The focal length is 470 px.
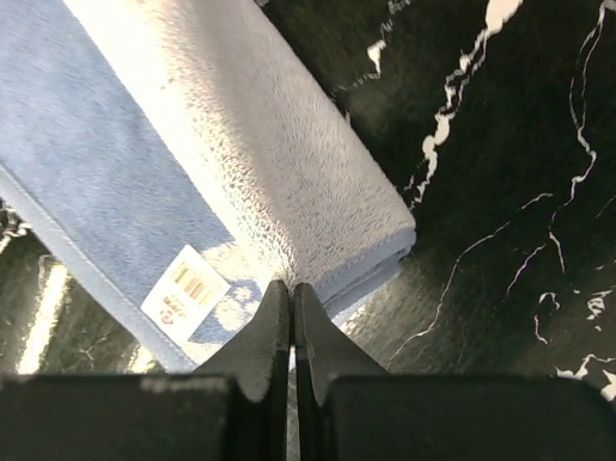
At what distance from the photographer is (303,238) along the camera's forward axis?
156mm

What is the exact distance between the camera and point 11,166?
0.824ft

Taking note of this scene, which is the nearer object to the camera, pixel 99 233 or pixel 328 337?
pixel 328 337

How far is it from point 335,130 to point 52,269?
195 mm

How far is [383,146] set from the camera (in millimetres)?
200

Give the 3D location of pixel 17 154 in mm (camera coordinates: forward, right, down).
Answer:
(248, -157, -41)

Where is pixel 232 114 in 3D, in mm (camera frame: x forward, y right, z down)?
(164, -27, -41)

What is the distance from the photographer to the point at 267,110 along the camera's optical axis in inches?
6.73

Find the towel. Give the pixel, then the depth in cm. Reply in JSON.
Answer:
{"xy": [208, 120], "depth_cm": 16.0}

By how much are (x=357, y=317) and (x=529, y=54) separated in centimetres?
13.1

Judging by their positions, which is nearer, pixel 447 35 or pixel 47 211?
pixel 447 35

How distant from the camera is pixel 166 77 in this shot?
162mm

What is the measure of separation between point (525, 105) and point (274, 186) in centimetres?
10.3

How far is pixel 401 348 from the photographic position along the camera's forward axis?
0.717 feet

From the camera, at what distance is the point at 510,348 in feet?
0.669

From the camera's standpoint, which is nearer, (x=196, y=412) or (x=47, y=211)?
(x=196, y=412)

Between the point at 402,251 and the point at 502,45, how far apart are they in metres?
0.087

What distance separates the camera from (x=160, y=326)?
24.6cm
